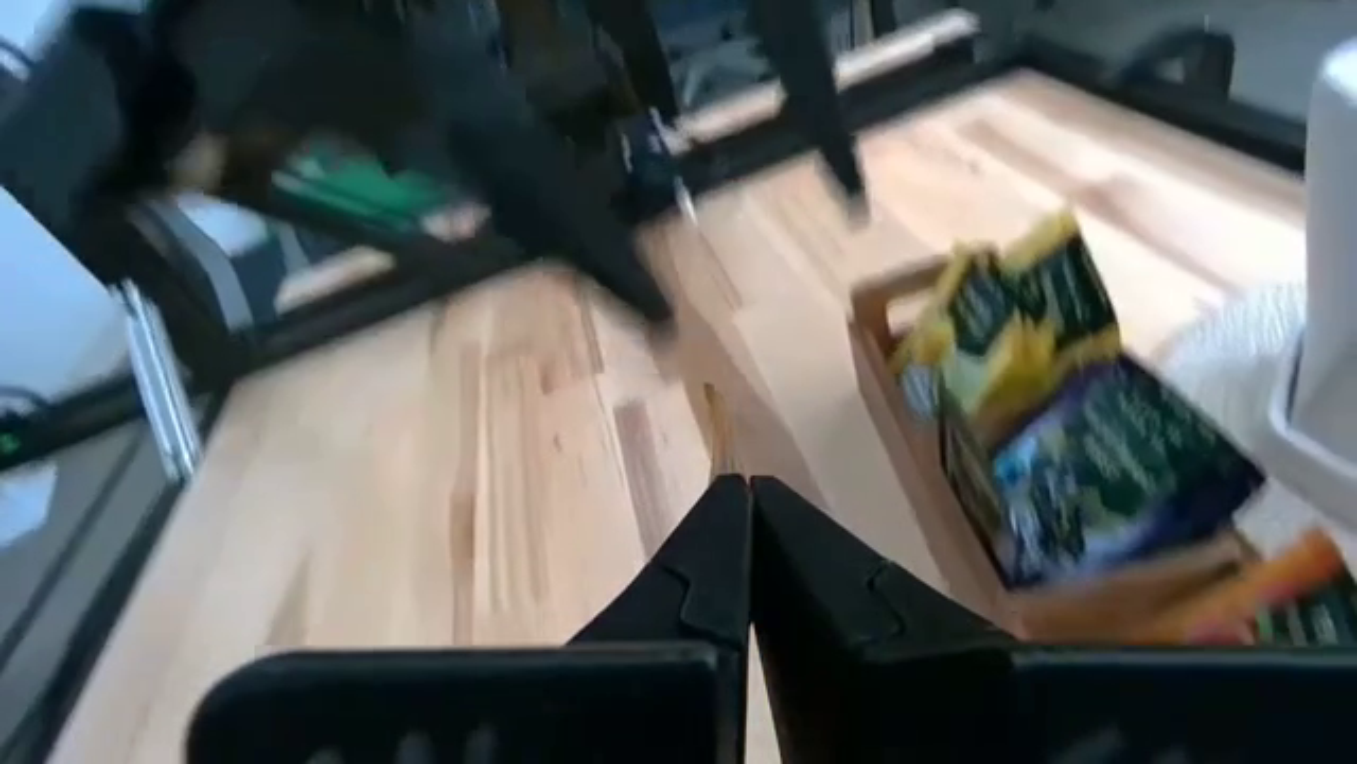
Camera-to-packet at (1124,480) range (metres)? Tell me briefly.
The packet at (1124,480) sits about 0.214m away.
Looking at the packet at (1124,480), how wide is it (metres)? Tell me briefly.
Probably around 0.080m.
